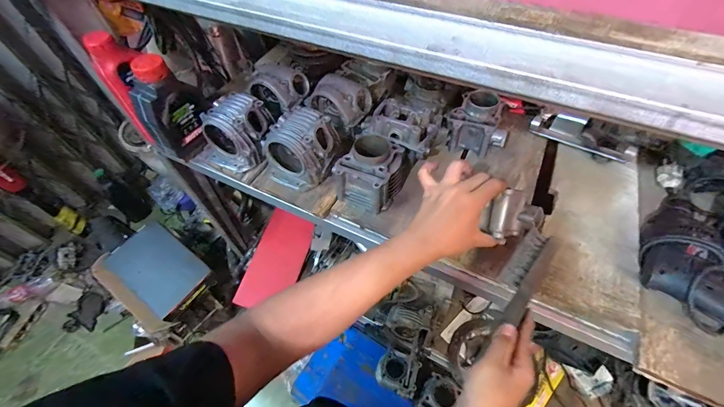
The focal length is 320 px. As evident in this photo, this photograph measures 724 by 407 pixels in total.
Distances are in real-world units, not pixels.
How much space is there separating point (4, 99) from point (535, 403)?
2.411 meters

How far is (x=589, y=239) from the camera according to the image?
1.816 feet

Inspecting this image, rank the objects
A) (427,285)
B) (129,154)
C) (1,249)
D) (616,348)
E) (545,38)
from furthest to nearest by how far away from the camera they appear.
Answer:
(129,154) > (1,249) > (427,285) > (616,348) > (545,38)

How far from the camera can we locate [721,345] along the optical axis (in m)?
0.443

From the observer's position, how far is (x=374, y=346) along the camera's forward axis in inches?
38.28

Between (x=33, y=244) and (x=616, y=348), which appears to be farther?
(x=33, y=244)

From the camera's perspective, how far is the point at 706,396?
0.416 m

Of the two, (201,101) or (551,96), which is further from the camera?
(201,101)

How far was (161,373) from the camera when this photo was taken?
0.941 ft

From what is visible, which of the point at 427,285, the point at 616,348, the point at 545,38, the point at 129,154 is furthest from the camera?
the point at 129,154

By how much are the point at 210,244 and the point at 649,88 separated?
1.669 meters

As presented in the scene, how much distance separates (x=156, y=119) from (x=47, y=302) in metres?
1.662

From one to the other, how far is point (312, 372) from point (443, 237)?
78.6 centimetres

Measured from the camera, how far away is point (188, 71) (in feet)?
2.960

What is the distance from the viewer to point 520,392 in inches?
13.93

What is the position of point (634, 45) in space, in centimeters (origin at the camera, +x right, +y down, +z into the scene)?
(17.8, -10.3, 21.1)

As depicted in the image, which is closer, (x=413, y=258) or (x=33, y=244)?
(x=413, y=258)

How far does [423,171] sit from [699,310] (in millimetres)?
424

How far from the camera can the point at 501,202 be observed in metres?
0.448

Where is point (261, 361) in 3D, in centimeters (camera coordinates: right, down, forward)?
(-11.6, 18.4, 37.4)

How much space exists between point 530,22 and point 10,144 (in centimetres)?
202.4

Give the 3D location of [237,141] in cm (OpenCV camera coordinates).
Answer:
(-24.6, -12.1, 63.6)

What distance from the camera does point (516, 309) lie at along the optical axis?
1.395 ft
